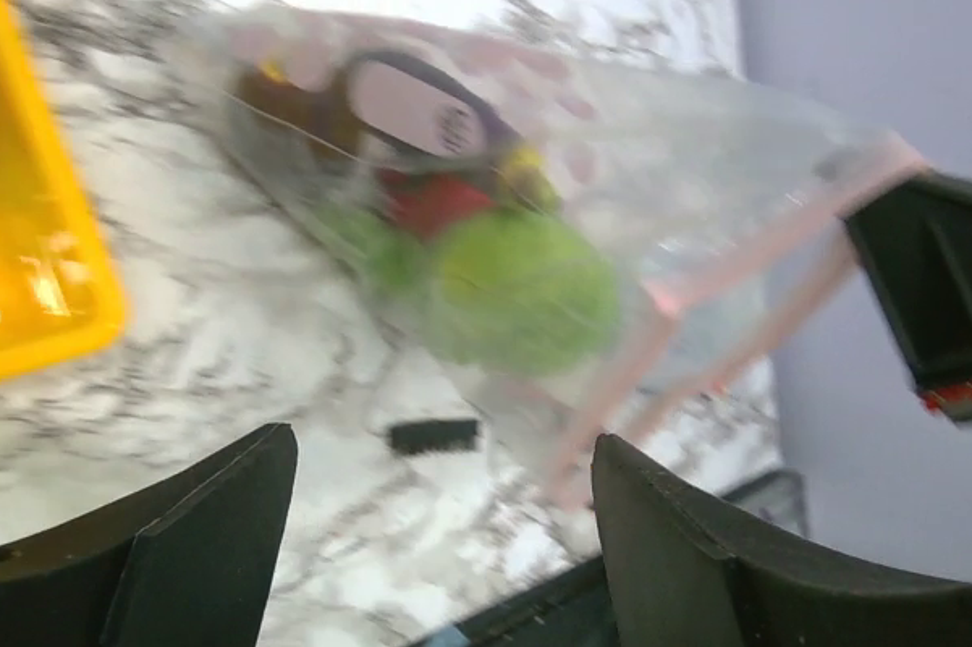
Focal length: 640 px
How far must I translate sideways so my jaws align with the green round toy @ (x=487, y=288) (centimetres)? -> right: 1.7 centimetres
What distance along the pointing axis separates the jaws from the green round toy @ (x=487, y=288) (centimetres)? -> about 13.6 centimetres
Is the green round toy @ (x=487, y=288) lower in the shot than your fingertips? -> no
